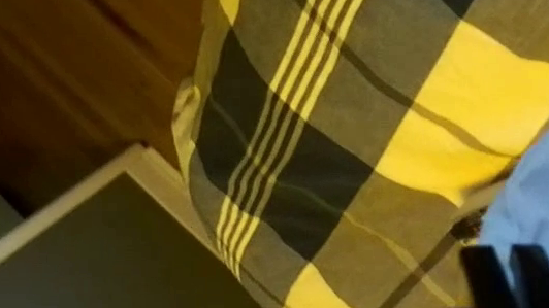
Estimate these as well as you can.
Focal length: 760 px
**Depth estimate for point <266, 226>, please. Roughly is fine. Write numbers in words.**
Sixty-eight centimetres.

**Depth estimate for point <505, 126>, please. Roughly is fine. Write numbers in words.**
Forty-five centimetres.

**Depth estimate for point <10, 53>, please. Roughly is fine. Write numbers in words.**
Two hundred forty-four centimetres.

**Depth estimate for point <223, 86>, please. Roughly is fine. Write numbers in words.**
Sixty-three centimetres.

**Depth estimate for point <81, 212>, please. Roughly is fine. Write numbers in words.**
Two hundred six centimetres.

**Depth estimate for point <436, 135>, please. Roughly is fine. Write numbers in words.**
Forty-nine centimetres.

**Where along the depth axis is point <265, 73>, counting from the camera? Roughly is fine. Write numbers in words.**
Fifty-seven centimetres.

